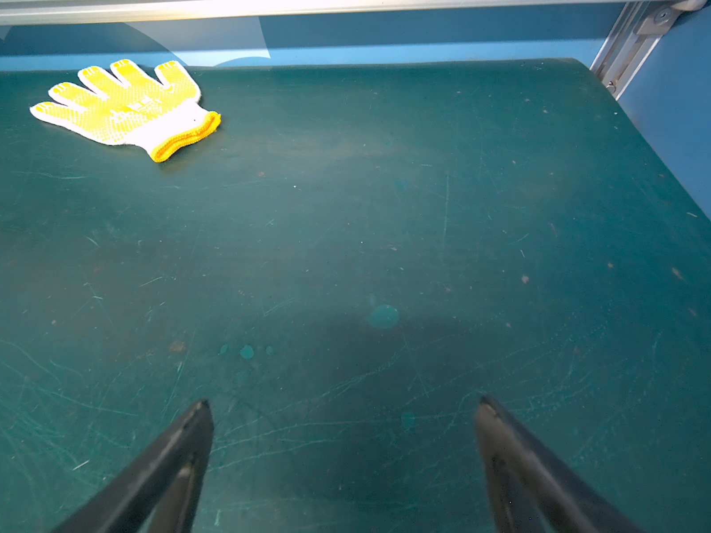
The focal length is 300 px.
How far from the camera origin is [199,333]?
188 millimetres

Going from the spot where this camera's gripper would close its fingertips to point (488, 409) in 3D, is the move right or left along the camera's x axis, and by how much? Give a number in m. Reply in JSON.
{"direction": "right", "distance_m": 0.038}

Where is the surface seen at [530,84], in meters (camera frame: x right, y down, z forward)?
(0.200, -0.197, 0.356)

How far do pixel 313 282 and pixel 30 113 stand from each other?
41.5cm

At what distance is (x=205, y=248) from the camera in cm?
22.3

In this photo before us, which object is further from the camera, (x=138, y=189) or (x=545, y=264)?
(x=138, y=189)

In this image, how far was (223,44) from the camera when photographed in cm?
37.0

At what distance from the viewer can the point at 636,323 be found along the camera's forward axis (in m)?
0.20

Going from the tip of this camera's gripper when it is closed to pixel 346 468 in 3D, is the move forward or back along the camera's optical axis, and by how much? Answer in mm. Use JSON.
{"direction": "forward", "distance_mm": 58}

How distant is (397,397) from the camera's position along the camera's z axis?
0.565 ft

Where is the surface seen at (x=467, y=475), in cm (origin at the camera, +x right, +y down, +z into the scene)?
(5.5, 9.6, 15.5)

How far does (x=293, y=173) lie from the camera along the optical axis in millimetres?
270

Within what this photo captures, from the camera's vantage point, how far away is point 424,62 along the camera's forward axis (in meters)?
0.39

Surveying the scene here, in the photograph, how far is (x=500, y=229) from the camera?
0.24 metres

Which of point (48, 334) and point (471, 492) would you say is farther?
point (48, 334)

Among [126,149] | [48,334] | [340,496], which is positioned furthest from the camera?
[126,149]

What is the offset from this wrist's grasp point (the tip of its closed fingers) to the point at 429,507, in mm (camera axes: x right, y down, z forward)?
(36, 58, 51)

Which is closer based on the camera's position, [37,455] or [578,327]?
[37,455]

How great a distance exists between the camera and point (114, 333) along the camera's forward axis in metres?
0.18

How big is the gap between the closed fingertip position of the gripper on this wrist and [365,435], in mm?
75

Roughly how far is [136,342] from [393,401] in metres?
0.16

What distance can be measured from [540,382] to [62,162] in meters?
0.44

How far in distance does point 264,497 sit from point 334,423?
46 mm

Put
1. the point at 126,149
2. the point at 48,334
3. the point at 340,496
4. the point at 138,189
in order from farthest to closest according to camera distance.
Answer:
the point at 126,149 → the point at 138,189 → the point at 48,334 → the point at 340,496

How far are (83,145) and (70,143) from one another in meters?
0.02

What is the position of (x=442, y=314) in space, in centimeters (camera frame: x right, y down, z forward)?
(5.6, 2.9, 20.0)

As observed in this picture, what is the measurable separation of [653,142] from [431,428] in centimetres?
39.6
